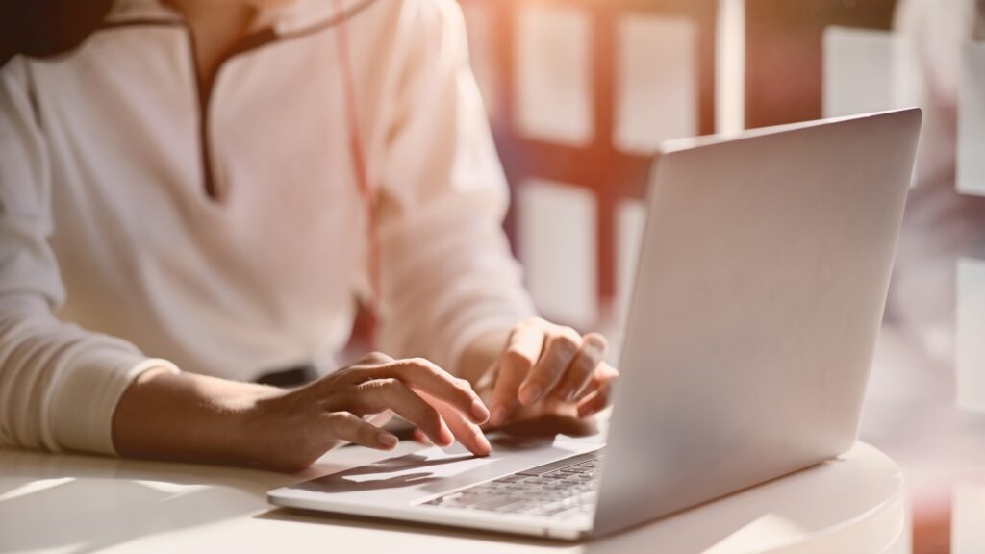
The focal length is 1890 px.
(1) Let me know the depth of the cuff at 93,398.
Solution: Roughly 130 centimetres
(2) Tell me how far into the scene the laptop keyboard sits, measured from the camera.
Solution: Roughly 111 centimetres
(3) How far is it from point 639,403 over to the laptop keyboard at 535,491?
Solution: Roughly 12 centimetres
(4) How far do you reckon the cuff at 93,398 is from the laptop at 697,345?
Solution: Roughly 47 centimetres
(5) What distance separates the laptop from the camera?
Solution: Roughly 104 centimetres
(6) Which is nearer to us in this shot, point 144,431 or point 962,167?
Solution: Point 144,431
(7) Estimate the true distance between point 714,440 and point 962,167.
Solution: Roughly 72 centimetres
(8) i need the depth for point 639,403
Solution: Roughly 103 centimetres
